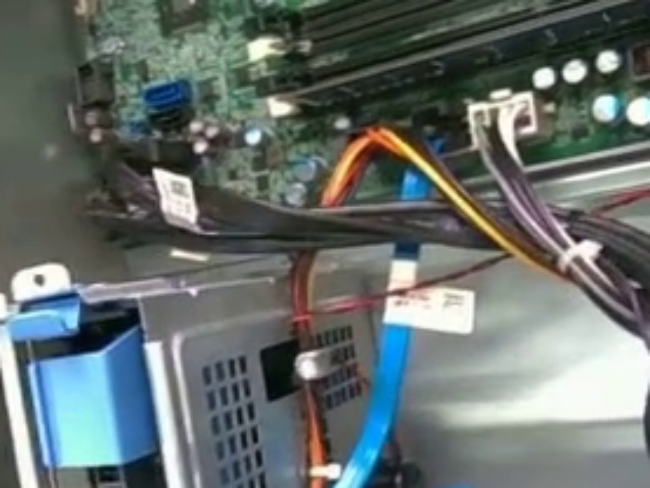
1. need distance the surface at (48, 198) to the blue bracket at (90, 404)
about 0.146 metres
2. Find the depth of the surface at (261, 224).
about 0.271 metres
3. What is the depth value of the surface at (355, 62)?
about 0.321 metres
4. Given the blue bracket at (90, 404) and the surface at (294, 31), return the one farther from the camera.
the surface at (294, 31)
5. The surface at (22, 346) and the surface at (134, 156): which of them is farther from the lens?
the surface at (134, 156)
6. What's the 3D distance the surface at (261, 224) to the surface at (134, 156)?
about 0.076 metres
7. What is the distance between the camera and the surface at (425, 87)?
about 0.314 metres
8. Measure the straight-line distance from the surface at (22, 346) to the surface at (355, 62).
about 0.155 metres
